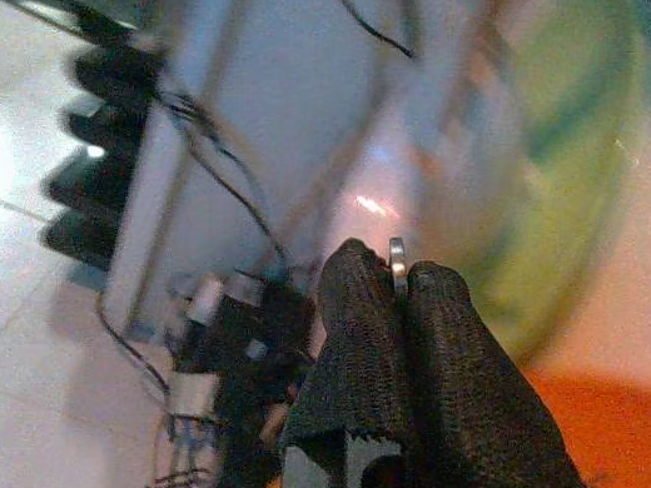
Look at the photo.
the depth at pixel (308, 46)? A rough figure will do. 43 centimeters
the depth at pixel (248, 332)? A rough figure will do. 52 centimeters
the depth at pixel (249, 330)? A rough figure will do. 52 centimeters
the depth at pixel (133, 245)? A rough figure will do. 59 centimeters
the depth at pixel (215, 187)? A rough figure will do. 53 centimeters
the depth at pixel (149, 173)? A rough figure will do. 52 centimeters
